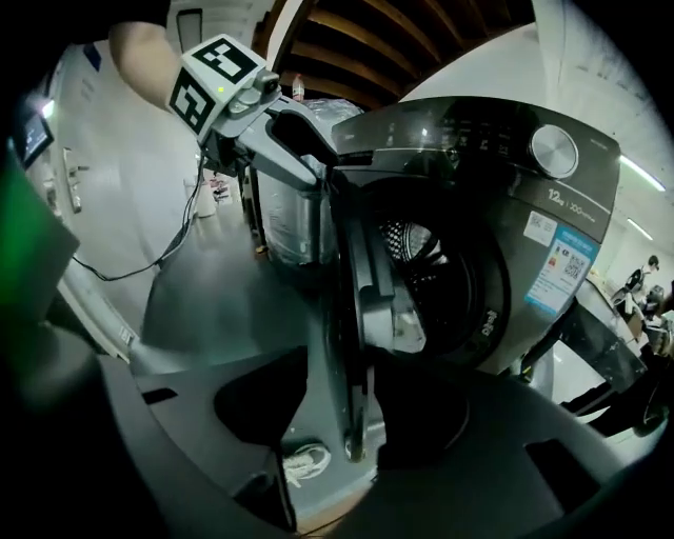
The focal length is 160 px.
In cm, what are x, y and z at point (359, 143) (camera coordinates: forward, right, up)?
(30.2, 4.8, 28.4)

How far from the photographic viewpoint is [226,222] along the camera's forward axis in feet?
7.751

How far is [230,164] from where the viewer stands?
164 mm

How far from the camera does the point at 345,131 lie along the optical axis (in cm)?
32.6

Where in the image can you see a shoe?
[305,458]

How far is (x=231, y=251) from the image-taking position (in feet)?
4.869

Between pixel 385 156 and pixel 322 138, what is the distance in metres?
0.151

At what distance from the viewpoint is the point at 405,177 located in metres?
0.246

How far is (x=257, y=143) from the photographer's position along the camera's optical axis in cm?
12.1

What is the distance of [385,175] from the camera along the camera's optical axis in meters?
0.277

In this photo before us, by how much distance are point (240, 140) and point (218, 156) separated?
53 mm

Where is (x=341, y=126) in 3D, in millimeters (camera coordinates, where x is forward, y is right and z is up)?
(333, 9, 372)

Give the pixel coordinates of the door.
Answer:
[352,305]

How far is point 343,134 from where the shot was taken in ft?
1.099
